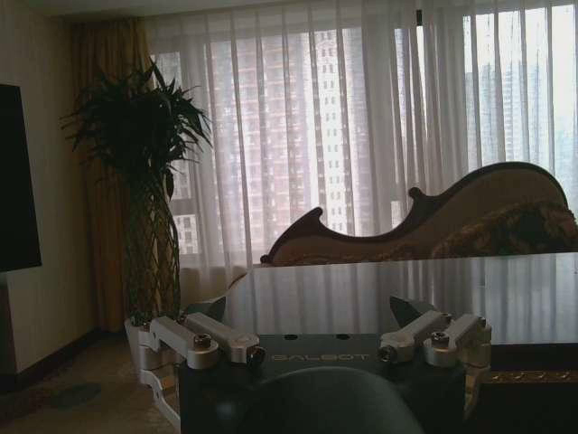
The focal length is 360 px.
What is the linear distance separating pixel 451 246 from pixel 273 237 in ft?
4.212

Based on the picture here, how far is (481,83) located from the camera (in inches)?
98.71

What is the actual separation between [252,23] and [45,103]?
4.908ft

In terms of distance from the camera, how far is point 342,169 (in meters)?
2.590

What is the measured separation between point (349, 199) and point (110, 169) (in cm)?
172.3

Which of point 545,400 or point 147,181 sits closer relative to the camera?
point 545,400

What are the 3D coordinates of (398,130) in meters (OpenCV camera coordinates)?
(0.780, -0.649, 2.548)

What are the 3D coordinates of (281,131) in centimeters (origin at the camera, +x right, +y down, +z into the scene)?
(-6.4, -65.4, 260.2)

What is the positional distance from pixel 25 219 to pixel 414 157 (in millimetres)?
2423

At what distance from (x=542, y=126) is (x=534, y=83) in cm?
30.3

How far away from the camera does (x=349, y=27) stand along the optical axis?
252.5cm

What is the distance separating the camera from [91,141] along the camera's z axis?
247.1 centimetres

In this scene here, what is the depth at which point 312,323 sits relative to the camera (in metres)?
0.422

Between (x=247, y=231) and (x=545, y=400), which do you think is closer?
(x=545, y=400)

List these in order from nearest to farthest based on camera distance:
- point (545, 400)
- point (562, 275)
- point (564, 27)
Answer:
point (545, 400) < point (562, 275) < point (564, 27)

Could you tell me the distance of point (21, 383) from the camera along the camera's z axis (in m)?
1.990

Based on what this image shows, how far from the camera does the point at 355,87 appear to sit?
8.363 feet

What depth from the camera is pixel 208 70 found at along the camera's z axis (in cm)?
261.6

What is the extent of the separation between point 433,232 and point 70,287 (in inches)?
93.64

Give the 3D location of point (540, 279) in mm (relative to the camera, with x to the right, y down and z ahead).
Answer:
(401, 94, 563)

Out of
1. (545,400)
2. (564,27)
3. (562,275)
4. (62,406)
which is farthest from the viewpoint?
(564,27)

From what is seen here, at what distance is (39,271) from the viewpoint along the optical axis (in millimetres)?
2147
